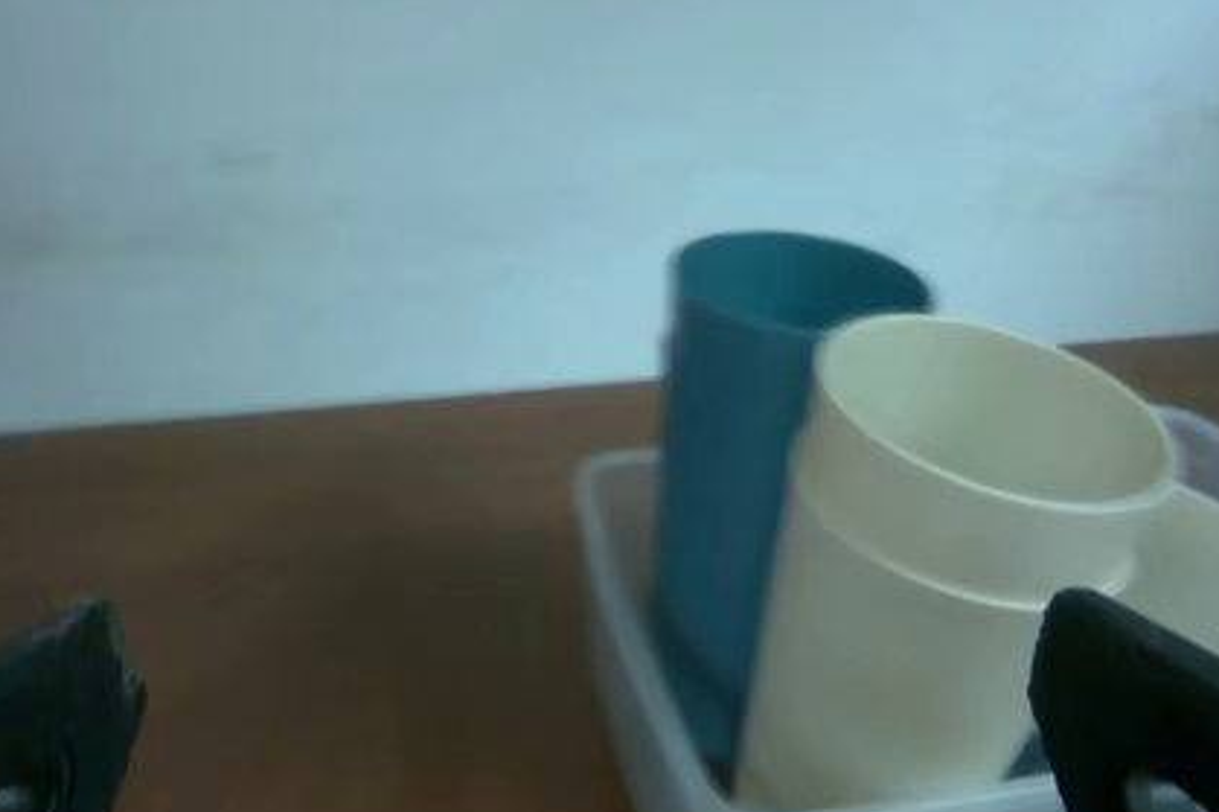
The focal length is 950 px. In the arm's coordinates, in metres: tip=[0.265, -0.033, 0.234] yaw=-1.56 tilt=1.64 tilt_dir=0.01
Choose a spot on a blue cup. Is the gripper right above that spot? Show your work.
Blue cup: at (775, 289)
Spot straight below the gripper: below the picture
Offset right in the picture ≈ 0.074 m
Offset up in the picture ≈ 0.268 m
Picture right, in the arm's axes = (cos(yaw), sin(yaw)) = (cos(-1.56), sin(-1.56)) = (0.011, -1.000)
Picture up, in the arm's axes = (-sin(yaw), cos(yaw)) = (1.000, 0.011)
Move = offset right × picture right + offset up × picture up = 0.074 × (0.011, -1.000) + 0.268 × (1.000, 0.011) = (0.269, -0.071) m
New position = tip + move = (0.265, -0.033) + (0.269, -0.071) = (0.534, -0.104) m
Length of the move = √(0.269² + (-0.071)²) = 0.278 m
Lined up (within 0.02 m)? 0.278 ≥ 0.02, so no
